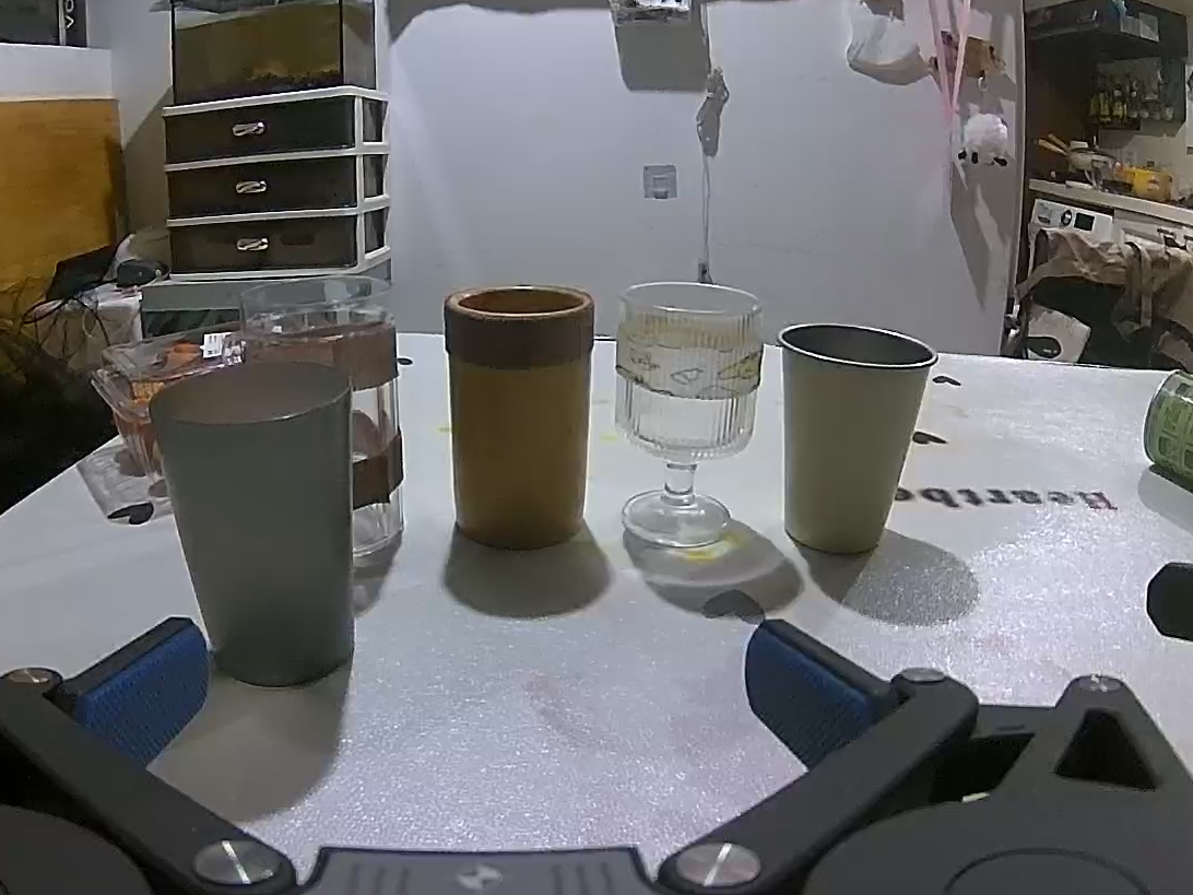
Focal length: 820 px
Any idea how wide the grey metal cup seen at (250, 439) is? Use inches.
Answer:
Looks like 2.5 inches.
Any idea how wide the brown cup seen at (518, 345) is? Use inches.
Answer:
Looks like 2.6 inches.
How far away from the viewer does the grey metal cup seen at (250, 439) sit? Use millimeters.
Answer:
I'd estimate 262 millimeters.
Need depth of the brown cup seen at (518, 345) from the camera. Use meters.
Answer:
Depth: 0.366 meters.
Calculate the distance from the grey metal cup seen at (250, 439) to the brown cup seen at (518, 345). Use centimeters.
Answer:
14.6 centimeters
